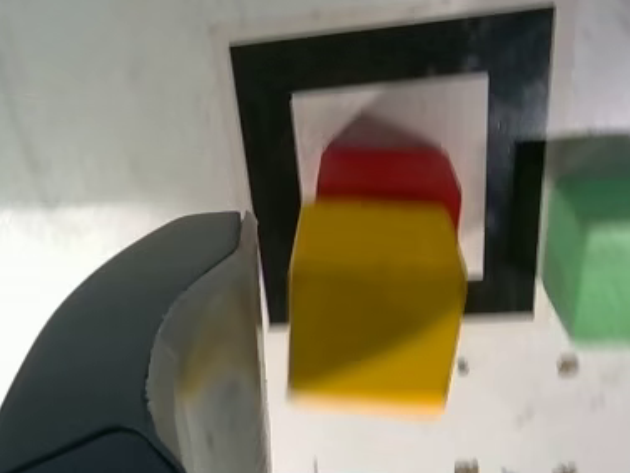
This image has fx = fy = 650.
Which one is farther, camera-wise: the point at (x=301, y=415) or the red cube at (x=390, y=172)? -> the point at (x=301, y=415)
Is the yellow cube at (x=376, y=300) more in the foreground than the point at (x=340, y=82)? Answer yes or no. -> yes
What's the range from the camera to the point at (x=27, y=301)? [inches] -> 10.0 in
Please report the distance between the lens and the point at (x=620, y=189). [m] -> 0.209 m
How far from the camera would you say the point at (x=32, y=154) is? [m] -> 0.227 m
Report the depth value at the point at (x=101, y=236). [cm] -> 24.0 cm
